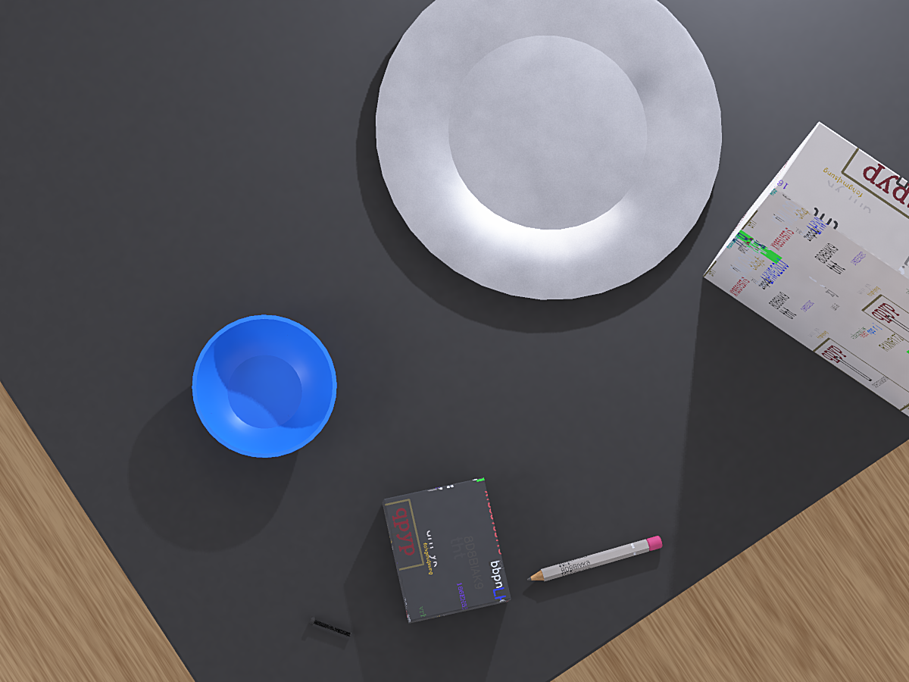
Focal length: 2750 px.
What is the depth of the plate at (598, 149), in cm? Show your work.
Physical size ≈ 26.0 cm
Edges: (377, 149), (720, 149)
Size in the image = 720 - 377 = 343 px
Distance = focal length × physical size / size in the image = 2750 × 26.0 / 343 = 208.5 cm
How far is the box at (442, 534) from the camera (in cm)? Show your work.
Physical size ≈ 9.2 cm
Edges: (432, 488), (460, 611)
Size in the image = √((460 - 432)² + (611 - 488)²) = 126 px
Distance = focal length × physical size / size in the image = 2750 × 9.2 / 126 = 200.8 cm
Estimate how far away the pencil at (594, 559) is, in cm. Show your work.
Physical size ≈ 10.3 cm
Edges: (527, 579), (660, 541)
Size in the image = √((660 - 527)² + (579 - 541)²) = 138 px
Distance = focal length × physical size / size in the image = 2750 × 10.3 / 138 = 205.3 cm
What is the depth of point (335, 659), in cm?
202.2
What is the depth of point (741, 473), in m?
2.062
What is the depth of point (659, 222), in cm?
207.7
